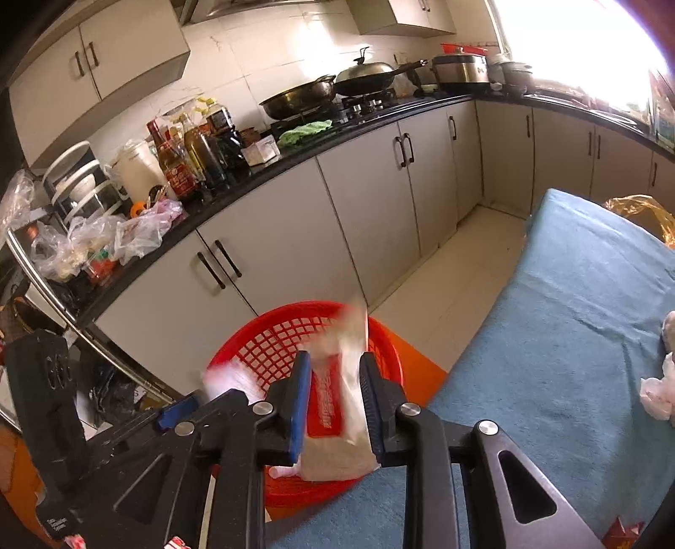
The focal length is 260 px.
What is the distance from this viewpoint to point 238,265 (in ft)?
2.24

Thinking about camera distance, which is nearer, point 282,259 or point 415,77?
point 282,259

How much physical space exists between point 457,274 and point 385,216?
1.669 feet

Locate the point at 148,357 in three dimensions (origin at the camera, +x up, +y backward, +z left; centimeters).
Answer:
(-19.5, -60.0, 54.1)

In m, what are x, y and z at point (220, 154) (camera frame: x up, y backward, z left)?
(0.408, -0.642, 0.336)

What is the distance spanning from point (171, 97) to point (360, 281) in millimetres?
1143

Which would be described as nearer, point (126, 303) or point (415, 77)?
point (126, 303)

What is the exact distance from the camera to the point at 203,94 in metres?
0.76

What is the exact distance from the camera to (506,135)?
1.00m

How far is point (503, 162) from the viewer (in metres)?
1.15

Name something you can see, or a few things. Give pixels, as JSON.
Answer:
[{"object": "white crumpled tissue", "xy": [657, 392]}, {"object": "crumpled paper wrapper", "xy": [338, 405]}]

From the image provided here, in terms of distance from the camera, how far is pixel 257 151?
2.011 feet

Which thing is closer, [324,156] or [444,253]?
[324,156]

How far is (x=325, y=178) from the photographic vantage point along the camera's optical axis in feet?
2.40

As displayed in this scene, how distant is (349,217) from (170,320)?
64.9cm

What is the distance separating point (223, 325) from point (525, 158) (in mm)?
1670

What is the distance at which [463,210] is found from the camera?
4.420 ft

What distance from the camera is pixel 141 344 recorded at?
57.4 cm
